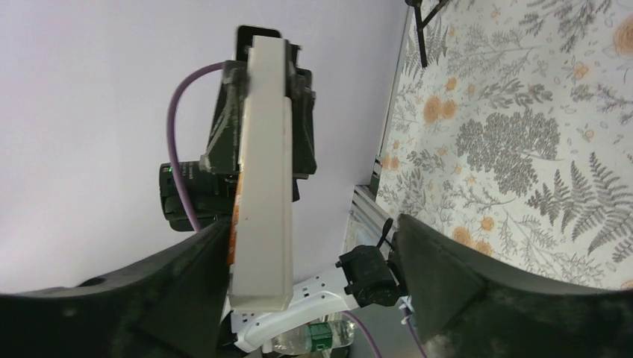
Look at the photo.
Query: Which one's nearer, the surface at (248,27) or the surface at (342,259)? Tell me briefly.
Result: The surface at (248,27), by the look of it.
Query: Which of the two, the surface at (366,321) or the surface at (55,172), is further from the camera? Tell me briefly.
Result: I think the surface at (366,321).
Query: How far does the camera sit from the surface at (373,201)? Tell me briefly.
Result: Looks like 73.5 centimeters.
Query: What's the depth of the surface at (560,42) in this frame? Tell me briefly.
Result: 34.6 centimeters from the camera.
Query: distance from camera to the surface at (580,132)? Tell me briefly.
Result: About 32.7 centimeters from the camera.
Query: I want to know how far the surface at (560,42) is from the surface at (55,172). Tell me briefly.
Result: 81.2 centimeters
